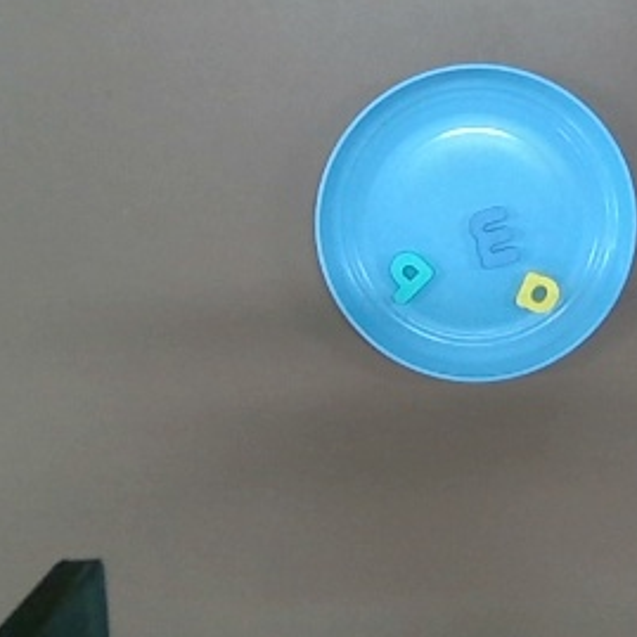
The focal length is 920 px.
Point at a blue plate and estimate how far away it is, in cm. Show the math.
Pixel: (474, 209)
Endpoints: (364, 111), (589, 335)
Size in the image = √((589 - 364)² + (335 - 111)²) = 317 px
Actual size ≈ 19.7 cm
Distance = focal length · actual size / size in the image = 920 · 19.7 / 317 = 57.2 cm
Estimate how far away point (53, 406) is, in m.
0.598
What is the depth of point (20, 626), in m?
0.126
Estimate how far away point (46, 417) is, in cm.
59.9
